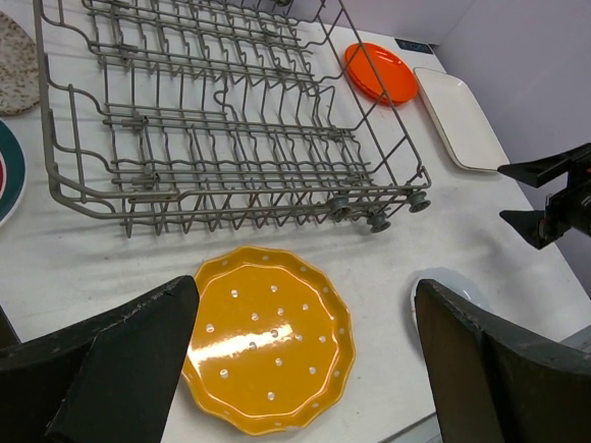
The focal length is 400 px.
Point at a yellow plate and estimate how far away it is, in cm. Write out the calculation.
Position in the image: (270, 357)
Endpoints: (259, 434), (283, 250)
Size in the image = √((283 − 259)² + (434 − 250)²) = 186 px
Real size ≈ 19.3 cm
Distance from the camera = focal length × real size ÷ size in the image = 400 × 19.3 ÷ 186 = 41.5 cm
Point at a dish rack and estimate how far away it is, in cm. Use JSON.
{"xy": [214, 113], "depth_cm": 54.1}
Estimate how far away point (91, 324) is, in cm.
9.6
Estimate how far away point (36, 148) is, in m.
0.41
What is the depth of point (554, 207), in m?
0.54
